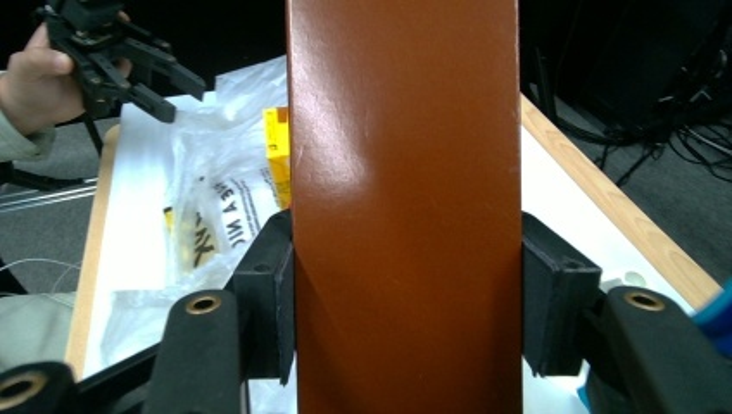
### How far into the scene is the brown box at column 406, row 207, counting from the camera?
The brown box at column 406, row 207 sits about 82 mm away.

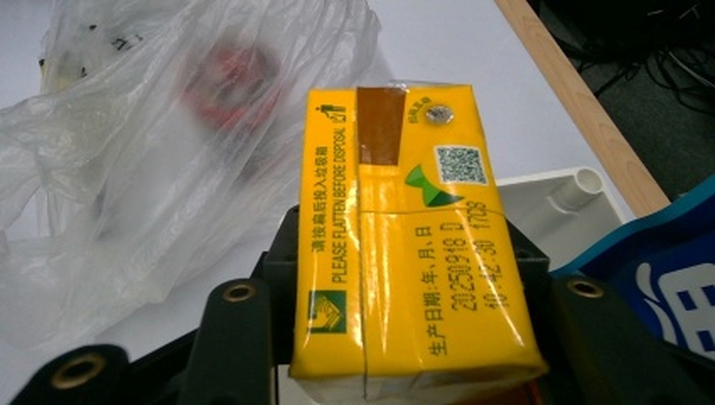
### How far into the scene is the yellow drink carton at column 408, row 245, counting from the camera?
The yellow drink carton at column 408, row 245 sits about 74 mm away.

